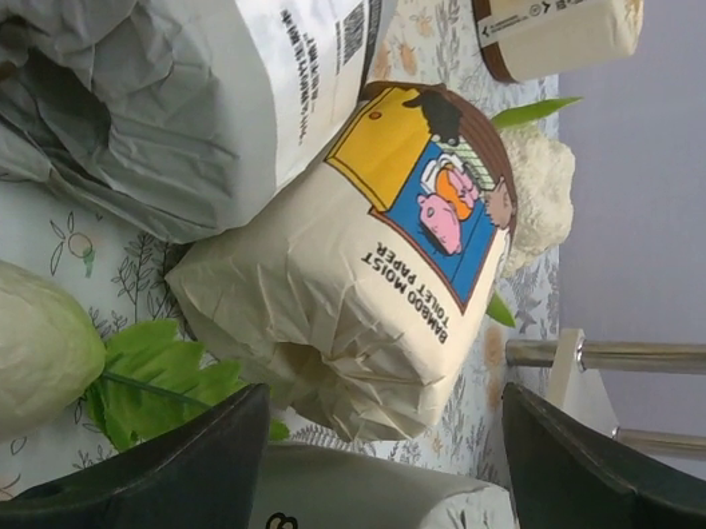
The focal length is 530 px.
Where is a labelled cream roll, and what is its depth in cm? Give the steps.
Location: (531, 39)
Edges: (480, 40), (637, 40)
Size in pixels = 637 − 480 = 157 px
Real size ≈ 12.2 cm
Distance = focal length × real size / size in pixels = 530 × 12.2 / 157 = 41.2 cm
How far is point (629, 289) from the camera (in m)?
0.58
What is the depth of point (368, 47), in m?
0.18
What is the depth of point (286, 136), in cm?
14.7
